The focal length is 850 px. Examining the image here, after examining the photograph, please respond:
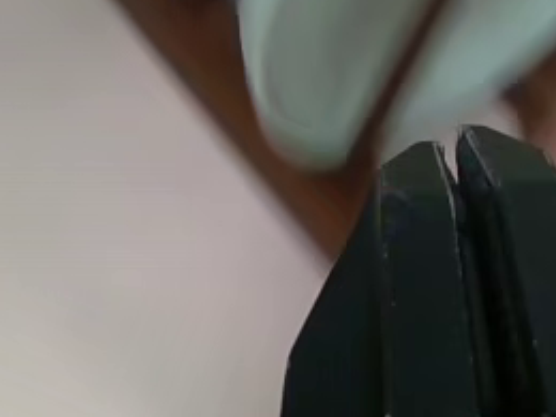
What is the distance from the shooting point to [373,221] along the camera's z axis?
2.98 inches

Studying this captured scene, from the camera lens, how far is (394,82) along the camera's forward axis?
21.2 cm

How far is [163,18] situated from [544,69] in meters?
0.120

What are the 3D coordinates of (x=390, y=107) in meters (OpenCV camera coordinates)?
(0.029, -0.026, 0.218)

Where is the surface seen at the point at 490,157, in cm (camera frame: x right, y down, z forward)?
(2.0, -0.5, 7.9)

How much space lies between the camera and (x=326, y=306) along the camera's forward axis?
0.070 meters

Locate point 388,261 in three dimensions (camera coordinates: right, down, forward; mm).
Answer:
(9, 4, 69)

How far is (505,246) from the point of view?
69mm

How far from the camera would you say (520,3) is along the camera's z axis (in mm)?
219

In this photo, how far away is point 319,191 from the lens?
23.3 cm

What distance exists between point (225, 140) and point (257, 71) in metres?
0.091

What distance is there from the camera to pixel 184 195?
0.246 meters

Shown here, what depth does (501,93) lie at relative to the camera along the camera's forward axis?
0.877ft

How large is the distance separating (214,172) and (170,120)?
0.071 ft

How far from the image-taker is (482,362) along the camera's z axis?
0.066 m
